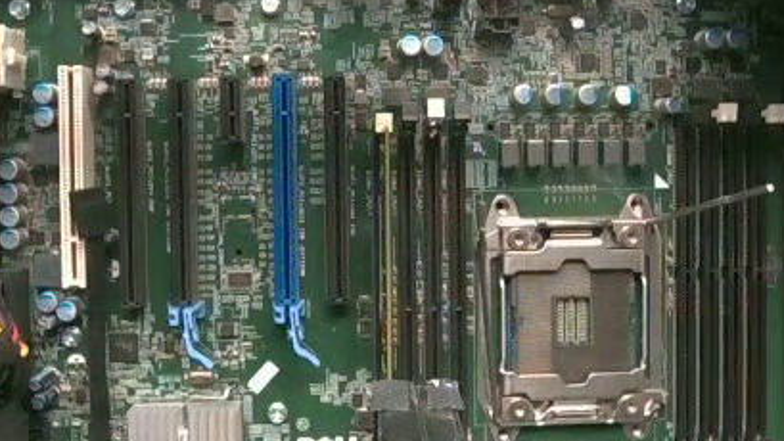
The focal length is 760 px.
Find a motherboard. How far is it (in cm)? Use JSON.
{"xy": [330, 263], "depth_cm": 30.2}
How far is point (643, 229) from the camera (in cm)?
30.5
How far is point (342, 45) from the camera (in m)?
0.305
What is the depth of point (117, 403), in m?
0.304
